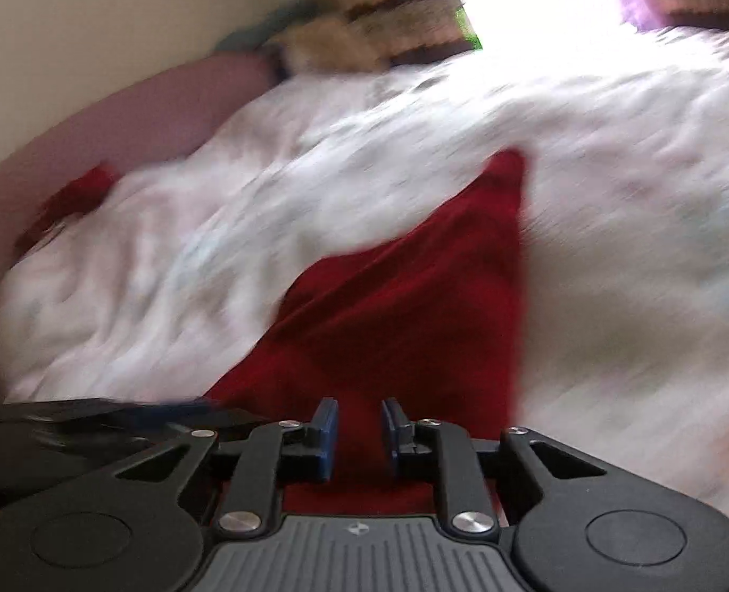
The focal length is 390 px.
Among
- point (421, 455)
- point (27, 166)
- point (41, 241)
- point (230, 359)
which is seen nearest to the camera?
point (421, 455)

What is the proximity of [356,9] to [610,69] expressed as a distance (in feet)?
4.56

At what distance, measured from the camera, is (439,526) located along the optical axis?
5.7 cm

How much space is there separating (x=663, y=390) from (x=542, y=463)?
0.14 metres

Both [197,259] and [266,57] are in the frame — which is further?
[266,57]

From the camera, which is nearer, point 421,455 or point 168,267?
point 421,455

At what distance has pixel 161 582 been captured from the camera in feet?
0.12

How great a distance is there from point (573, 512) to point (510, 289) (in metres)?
0.20

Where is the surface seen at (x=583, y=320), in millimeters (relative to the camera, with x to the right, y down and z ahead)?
(130, 13, 210)

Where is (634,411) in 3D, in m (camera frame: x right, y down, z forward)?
(0.130, 0.053, 0.152)

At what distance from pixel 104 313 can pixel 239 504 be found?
0.60 m

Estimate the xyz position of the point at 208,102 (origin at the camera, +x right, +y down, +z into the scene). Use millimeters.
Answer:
(-547, -701, 1225)

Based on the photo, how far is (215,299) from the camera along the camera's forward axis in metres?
0.47

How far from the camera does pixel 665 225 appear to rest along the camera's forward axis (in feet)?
0.76

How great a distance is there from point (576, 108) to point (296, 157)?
66.9 centimetres

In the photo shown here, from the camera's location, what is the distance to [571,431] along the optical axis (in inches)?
6.44

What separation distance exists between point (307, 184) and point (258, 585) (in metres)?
0.67

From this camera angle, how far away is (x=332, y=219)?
49.4 cm

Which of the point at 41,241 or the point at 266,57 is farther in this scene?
the point at 266,57

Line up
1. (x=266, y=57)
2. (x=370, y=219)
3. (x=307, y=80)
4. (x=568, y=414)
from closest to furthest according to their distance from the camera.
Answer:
1. (x=568, y=414)
2. (x=370, y=219)
3. (x=307, y=80)
4. (x=266, y=57)

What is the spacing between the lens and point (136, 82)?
1213 mm

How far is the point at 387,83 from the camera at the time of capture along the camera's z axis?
1.26 meters

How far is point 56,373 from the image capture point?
0.41m
